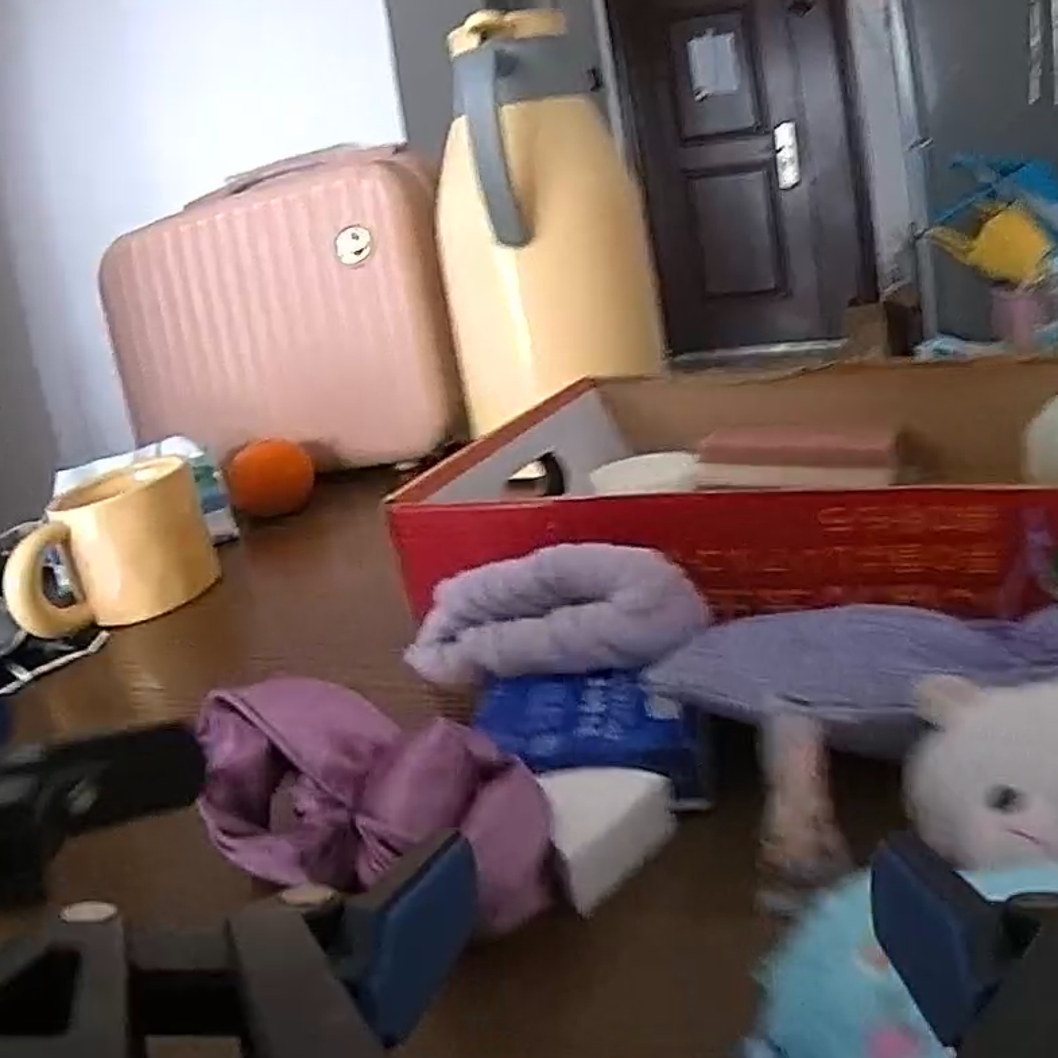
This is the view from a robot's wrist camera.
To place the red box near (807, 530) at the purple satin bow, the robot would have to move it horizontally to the left in the image.
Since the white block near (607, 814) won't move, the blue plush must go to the left in the image to meet it.
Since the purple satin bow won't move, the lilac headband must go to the left in the image to meet it.
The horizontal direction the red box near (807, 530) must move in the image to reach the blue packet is left.
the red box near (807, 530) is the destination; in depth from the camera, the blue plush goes farther
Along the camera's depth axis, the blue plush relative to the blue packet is closer.
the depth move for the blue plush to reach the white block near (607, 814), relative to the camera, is farther
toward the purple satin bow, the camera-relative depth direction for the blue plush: farther
